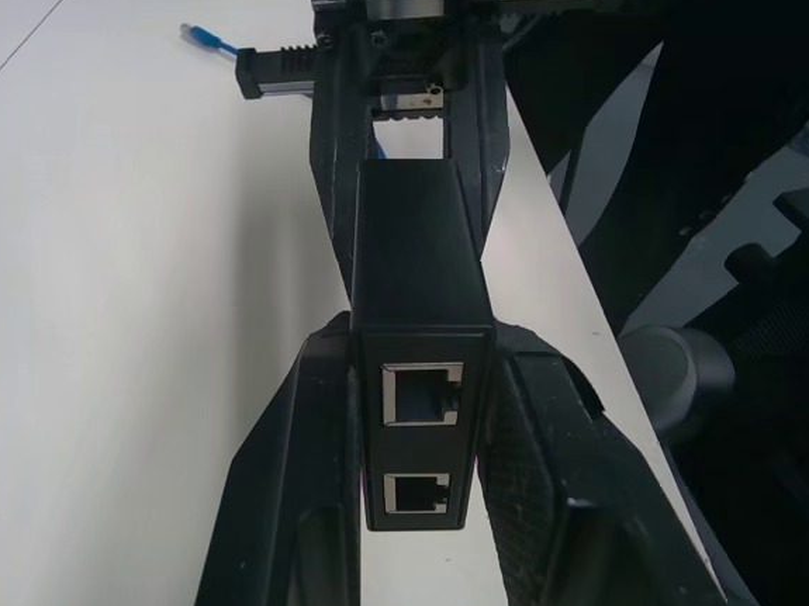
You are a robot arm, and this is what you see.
How much does the small black box at (417, 286) measure along its longest side?
[A] 0.7 inches
[B] 5.4 inches
[C] 1.4 inches
[D] 2.7 inches
-> D
How wide is the small black box at (417, 286) where the fingers would close on it?
-> 0.7 inches
What is the distance between the camera and the small black box at (417, 286)?
[A] 2.3 inches
[B] 3.3 inches
-> B
